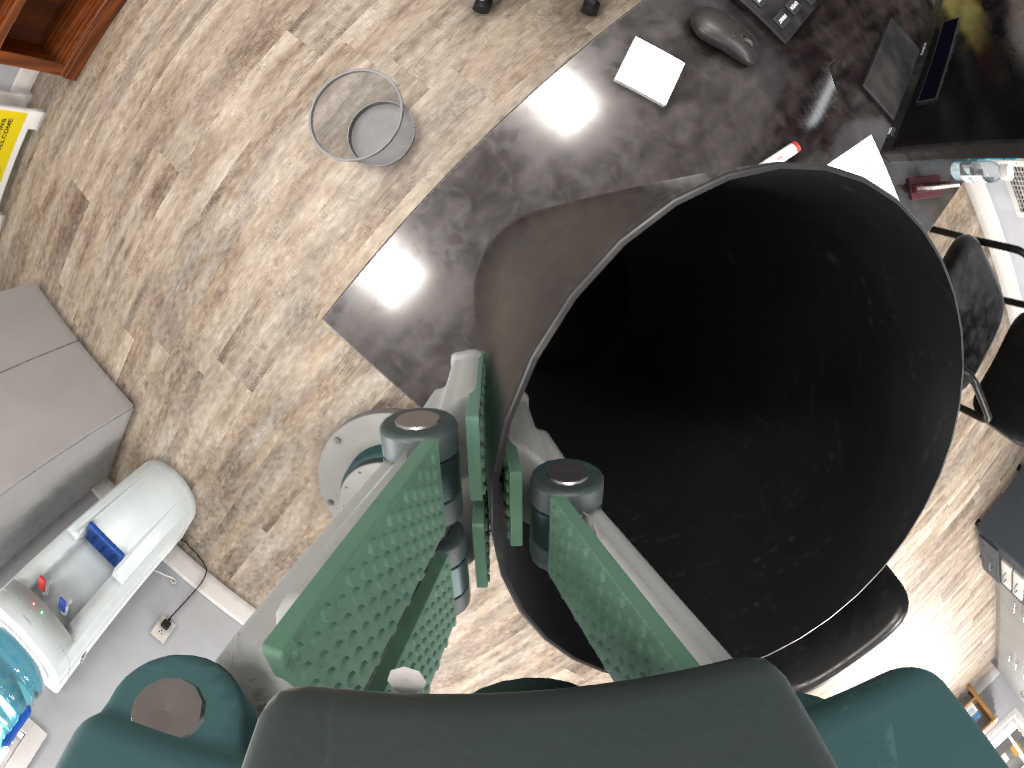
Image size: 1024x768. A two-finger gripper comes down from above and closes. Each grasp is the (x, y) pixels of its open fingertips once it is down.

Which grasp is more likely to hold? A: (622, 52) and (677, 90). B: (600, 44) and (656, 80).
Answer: A

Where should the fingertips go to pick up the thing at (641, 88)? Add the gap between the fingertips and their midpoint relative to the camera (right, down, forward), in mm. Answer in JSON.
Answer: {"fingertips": [[620, 55], [679, 87]], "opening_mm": 90, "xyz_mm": [185, -419, 513]}

